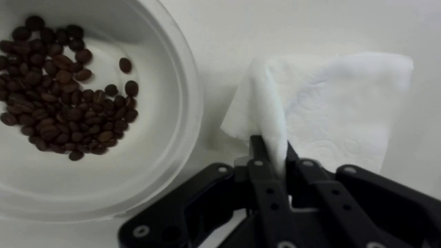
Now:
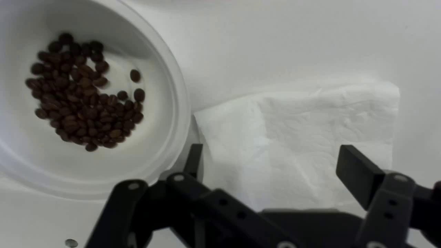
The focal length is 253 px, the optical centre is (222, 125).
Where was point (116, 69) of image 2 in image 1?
[101, 58]
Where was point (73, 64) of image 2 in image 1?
[46, 55]
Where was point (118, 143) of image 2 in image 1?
[109, 148]
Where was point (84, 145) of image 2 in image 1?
[66, 154]
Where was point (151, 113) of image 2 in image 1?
[147, 109]
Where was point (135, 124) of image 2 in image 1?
[129, 124]
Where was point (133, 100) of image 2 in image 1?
[125, 95]
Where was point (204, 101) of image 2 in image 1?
[207, 91]
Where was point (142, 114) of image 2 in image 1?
[136, 111]
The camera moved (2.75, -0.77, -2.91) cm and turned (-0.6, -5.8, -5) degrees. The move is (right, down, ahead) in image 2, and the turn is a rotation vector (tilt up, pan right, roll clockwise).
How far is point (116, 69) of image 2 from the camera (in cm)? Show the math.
Match in image 1: (101, 58)
Lens distortion: small
Corrected for the turn = (101, 58) rotated by (0.6, 5.8, 5) degrees = (137, 49)
Shift in x = 137 - 116 = 21 px
Pixels from centre = 137 - 222 = -85 px
Depth = (focal length * move right - pixels from centre * move ahead) / shift = (253 * 2.75 - (-85) * (-2.91)) / 21 = (695.75 - 247.35) / 21 = 448.4 / 21 = 21.4 cm
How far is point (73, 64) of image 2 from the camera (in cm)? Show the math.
Match in image 1: (46, 55)
Lens distortion: small
Corrected for the turn = (46, 55) rotated by (0.6, 5.8, 5) degrees = (87, 43)
Shift in y = 43 - 64 = -21 px
Pixels from centre = 43 - 125 = -82 px
Depth = (focal length * move down - pixels from centre * move ahead) / shift = (253 * (-0.77) - (-82) * (-2.91)) / (-21) = (-194.81 - 238.62) / (-21) = -433.43 / (-21) = 20.6 cm
